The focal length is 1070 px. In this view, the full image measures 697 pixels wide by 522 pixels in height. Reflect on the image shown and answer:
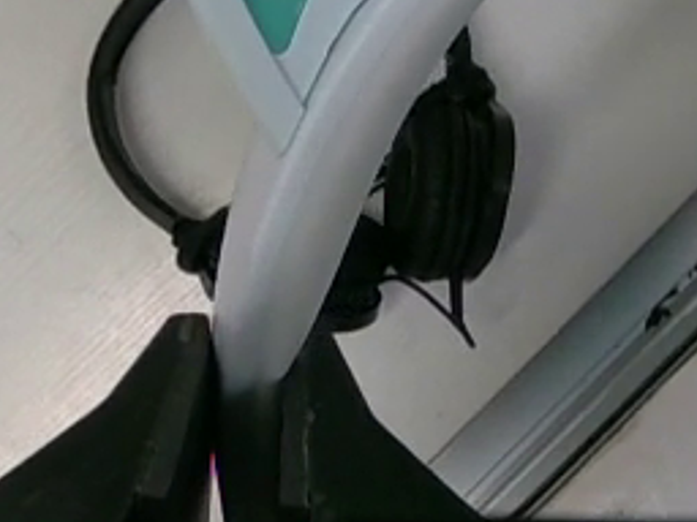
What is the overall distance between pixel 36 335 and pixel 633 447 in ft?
0.80

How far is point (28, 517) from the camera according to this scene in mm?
80

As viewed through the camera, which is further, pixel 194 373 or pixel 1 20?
pixel 1 20

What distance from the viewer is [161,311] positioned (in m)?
0.44

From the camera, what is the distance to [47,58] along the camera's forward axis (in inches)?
17.12

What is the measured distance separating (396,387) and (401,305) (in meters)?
0.03

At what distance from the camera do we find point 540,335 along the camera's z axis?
43.5 cm

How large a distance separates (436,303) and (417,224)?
5.5 centimetres

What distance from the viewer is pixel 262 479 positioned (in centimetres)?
9.1

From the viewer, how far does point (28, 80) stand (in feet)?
1.43

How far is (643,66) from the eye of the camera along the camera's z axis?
432 millimetres

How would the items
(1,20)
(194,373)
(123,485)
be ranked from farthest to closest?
1. (1,20)
2. (194,373)
3. (123,485)

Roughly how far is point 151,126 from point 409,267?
12.6 centimetres

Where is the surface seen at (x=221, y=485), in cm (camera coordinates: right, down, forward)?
(-1.3, 2.3, 11.1)

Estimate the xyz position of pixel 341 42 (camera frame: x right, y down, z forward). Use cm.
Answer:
(-0.1, -2.3, 10.9)

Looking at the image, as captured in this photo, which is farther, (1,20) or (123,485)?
(1,20)

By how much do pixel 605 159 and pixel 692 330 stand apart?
0.252 ft

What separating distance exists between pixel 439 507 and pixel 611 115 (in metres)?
0.37

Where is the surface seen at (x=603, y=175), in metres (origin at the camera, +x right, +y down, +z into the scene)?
(0.102, -0.035, 0.433)

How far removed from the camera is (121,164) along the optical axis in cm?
40.9

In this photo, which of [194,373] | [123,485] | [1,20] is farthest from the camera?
[1,20]

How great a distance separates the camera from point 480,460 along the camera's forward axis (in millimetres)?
436
